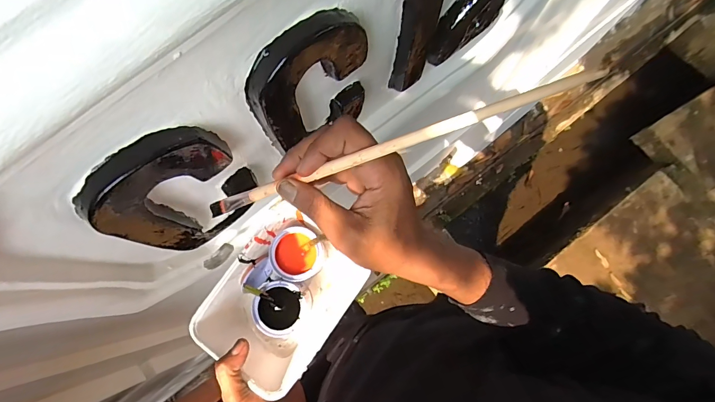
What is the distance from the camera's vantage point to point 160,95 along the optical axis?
22.6cm

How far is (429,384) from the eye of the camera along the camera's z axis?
28.8cm

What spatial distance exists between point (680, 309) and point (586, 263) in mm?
302

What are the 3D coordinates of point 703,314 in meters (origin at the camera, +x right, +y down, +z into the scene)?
(1.123, 0.370, 1.240)

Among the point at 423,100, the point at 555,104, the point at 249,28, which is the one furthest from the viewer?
the point at 555,104

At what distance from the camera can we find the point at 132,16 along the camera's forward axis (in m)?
0.149

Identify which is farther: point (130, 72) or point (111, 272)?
point (111, 272)

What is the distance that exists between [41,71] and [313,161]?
15.1 centimetres

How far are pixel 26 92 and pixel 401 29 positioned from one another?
308mm

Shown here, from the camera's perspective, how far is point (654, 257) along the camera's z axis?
124.5 cm

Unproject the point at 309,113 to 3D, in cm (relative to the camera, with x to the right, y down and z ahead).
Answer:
(-4.9, -8.8, 37.3)

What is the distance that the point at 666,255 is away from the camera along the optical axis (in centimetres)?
123.1

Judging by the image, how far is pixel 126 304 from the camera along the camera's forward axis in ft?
1.246

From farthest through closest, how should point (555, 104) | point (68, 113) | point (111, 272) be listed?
point (555, 104) → point (111, 272) → point (68, 113)

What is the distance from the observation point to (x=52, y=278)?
28.5 centimetres

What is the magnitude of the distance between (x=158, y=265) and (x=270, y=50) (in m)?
0.291

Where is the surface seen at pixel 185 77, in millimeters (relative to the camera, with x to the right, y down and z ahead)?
(-108, -77, 228)

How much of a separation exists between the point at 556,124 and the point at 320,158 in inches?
59.04

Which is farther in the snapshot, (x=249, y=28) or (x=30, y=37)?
(x=249, y=28)

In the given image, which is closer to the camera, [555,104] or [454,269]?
[454,269]

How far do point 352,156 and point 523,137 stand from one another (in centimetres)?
137.0

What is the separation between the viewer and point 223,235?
46.8 cm

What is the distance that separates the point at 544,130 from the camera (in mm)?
1472
